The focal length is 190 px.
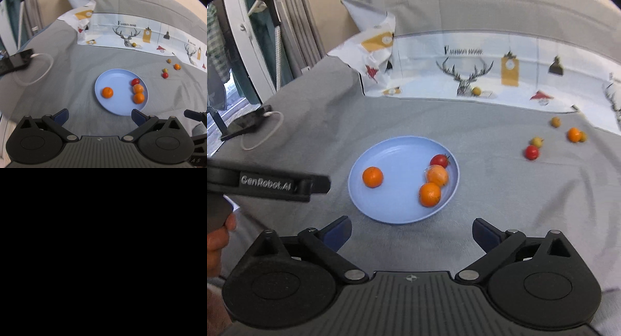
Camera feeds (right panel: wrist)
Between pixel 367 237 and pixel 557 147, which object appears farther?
pixel 557 147

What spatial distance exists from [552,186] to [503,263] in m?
0.319

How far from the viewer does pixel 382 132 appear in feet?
1.488

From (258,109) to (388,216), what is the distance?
373mm

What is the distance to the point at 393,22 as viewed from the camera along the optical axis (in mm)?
488

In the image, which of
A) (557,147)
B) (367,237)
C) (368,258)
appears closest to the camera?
(368,258)

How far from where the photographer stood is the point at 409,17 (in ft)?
1.605

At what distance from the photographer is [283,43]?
1.829ft

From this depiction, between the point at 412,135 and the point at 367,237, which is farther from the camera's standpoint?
the point at 412,135

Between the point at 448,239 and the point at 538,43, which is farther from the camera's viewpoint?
the point at 538,43

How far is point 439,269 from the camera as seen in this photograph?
237mm

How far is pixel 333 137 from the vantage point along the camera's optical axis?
1.459ft

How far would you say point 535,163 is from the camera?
0.333 m

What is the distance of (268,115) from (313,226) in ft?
0.791

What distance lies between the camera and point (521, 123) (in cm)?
41.4

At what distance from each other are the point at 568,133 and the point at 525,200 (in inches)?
9.80

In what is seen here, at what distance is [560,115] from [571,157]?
0.526ft

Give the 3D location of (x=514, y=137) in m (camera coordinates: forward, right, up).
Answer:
(0.385, 0.227, 0.079)

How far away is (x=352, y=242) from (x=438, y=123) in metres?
0.324

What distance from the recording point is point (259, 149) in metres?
0.274

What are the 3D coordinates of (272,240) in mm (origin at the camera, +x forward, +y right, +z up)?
(70, -67, -32)

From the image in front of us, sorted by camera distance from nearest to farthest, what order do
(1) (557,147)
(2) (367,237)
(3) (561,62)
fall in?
(2) (367,237), (1) (557,147), (3) (561,62)

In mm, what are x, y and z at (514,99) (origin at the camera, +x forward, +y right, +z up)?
(485, 299, 219)
